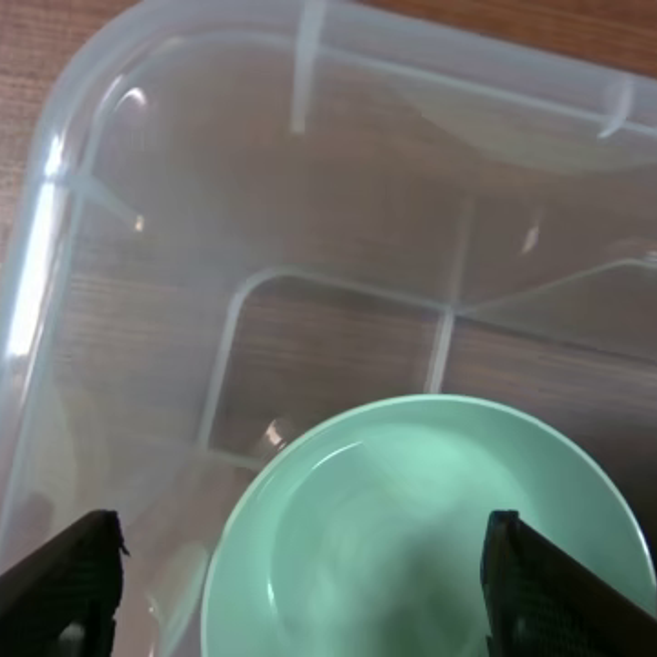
gripper axis vs the container at <367, 207>: inside 1 inch?
no
Camera distance of the container at <367, 207>, in inches? Round it. Spell it out.
five inches
